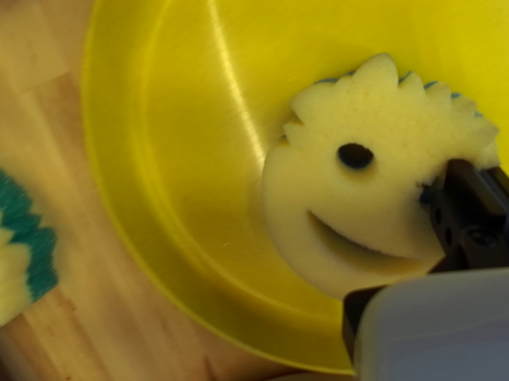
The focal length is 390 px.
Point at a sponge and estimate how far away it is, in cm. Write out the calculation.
Location: (369, 197)
Endpoints: (306, 280), (424, 83)
Span in the image = sqrt((424 - 306)^2 + (280 - 83)^2) = 230 px
Real span ≈ 10.1 cm
Distance = focal length * real span / span in the image = 390 * 10.1 / 230 = 17.1 cm
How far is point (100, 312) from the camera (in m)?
0.245
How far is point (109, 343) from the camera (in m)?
0.251
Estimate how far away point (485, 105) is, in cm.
18.2
